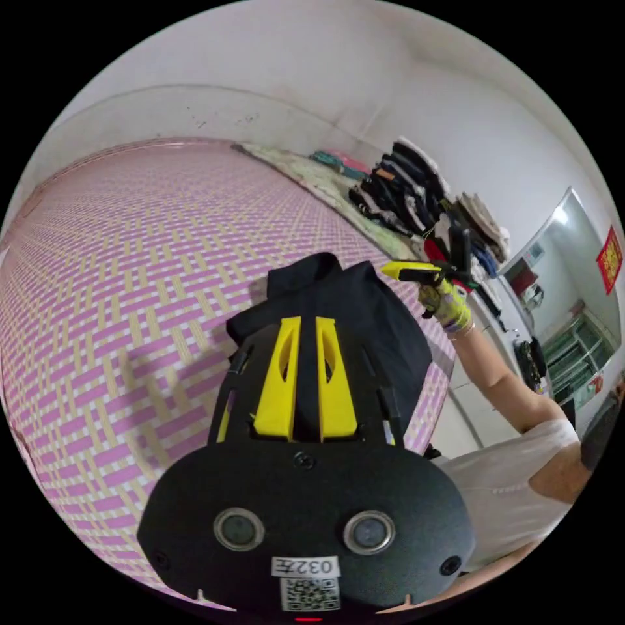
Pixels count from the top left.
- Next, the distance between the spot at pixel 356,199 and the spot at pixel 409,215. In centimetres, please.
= 27.0
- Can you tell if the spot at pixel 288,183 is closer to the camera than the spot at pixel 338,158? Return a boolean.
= True
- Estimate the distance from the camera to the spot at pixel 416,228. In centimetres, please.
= 79.0
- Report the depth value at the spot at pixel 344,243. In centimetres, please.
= 55.6
